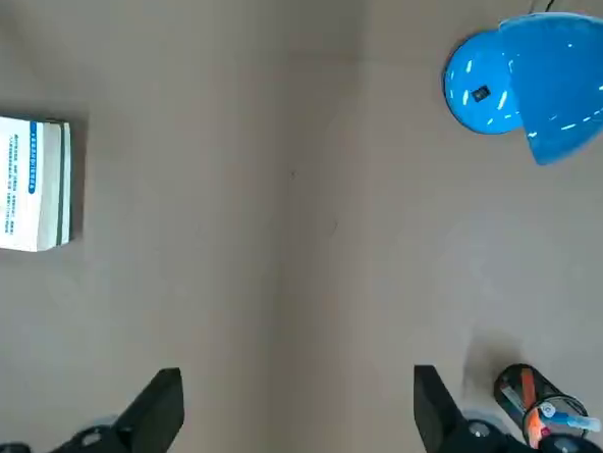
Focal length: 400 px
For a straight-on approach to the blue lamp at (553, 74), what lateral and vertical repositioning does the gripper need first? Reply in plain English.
Slide 15.2 cm to the right and 14.0 cm up.
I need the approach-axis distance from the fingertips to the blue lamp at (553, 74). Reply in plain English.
Estimated 10.6 cm.
